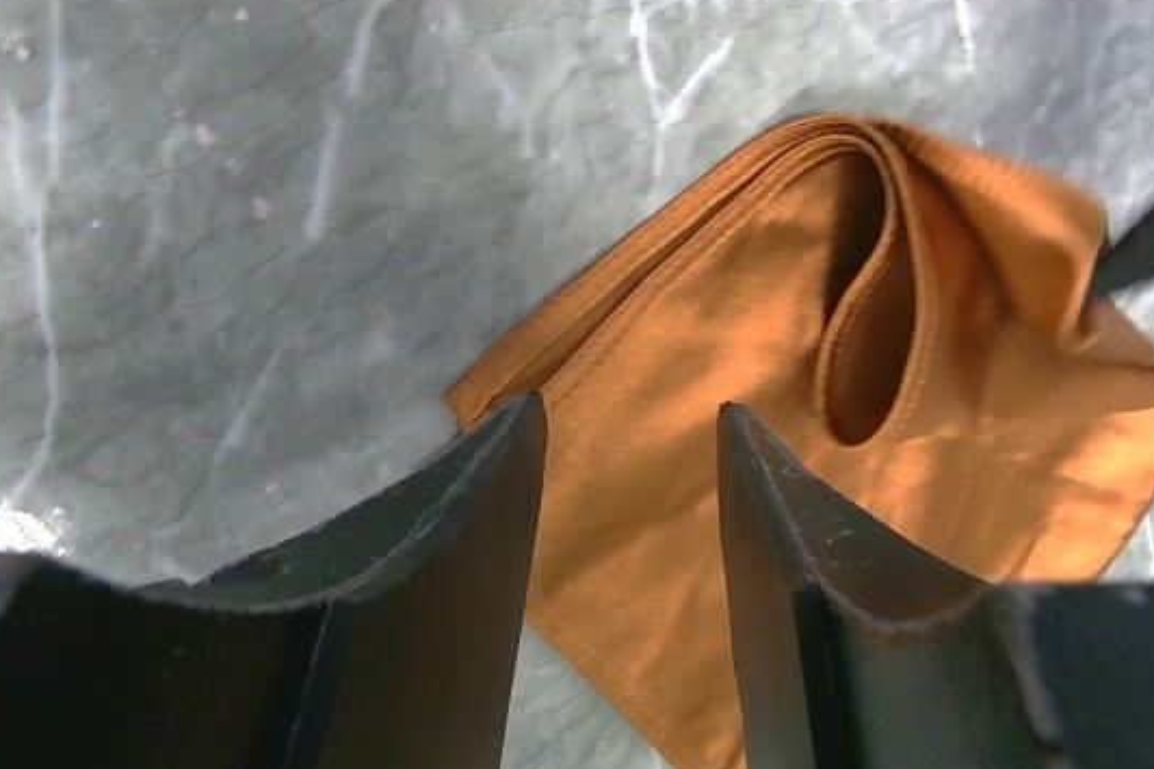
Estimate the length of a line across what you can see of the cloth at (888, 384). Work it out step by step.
Real size ≈ 18.2 cm
Opposite edges: (544, 634), (1105, 227)
Apparent size = √((1105 − 544)² + (634 − 227)²) = 693 px
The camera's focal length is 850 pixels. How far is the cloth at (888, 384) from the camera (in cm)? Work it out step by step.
Distance = focal length × real size / apparent size = 850 × 18.2 / 693 = 22.3 cm
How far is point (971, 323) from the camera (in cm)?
26.0
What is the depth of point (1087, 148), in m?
0.300
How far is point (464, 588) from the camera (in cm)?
9.3
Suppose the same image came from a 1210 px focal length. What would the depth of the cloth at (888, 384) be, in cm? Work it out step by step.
Distance = focal length × real size / apparent size = 1210 × 18.2 / 693 = 31.8 cm
